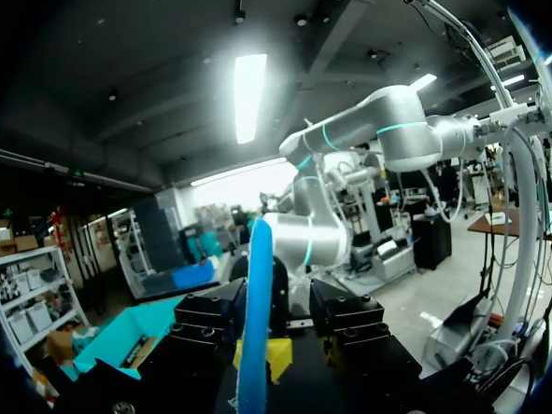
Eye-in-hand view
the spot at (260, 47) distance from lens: 2.0 meters
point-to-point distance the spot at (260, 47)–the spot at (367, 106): 2.6 meters
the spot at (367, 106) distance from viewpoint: 0.3 meters
